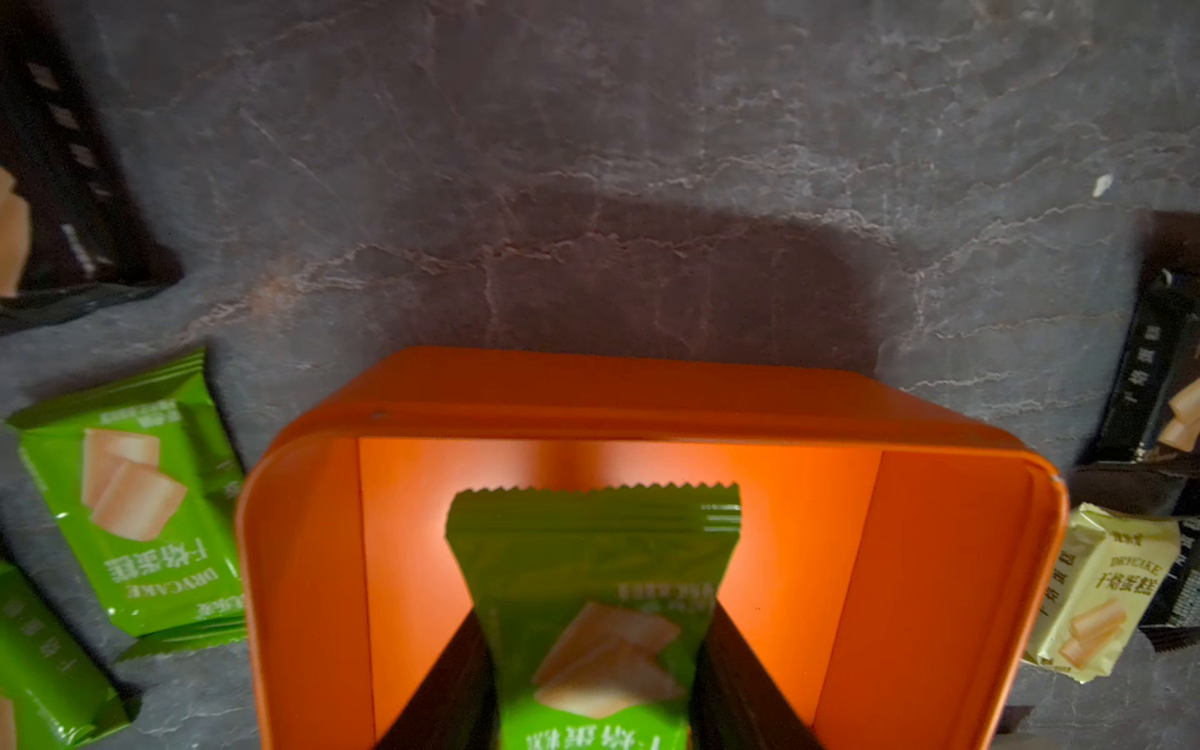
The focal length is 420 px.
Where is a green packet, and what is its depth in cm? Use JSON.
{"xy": [127, 454], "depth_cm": 11.7}
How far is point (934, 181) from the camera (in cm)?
13.8
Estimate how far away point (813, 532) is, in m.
0.162
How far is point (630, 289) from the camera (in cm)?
13.5
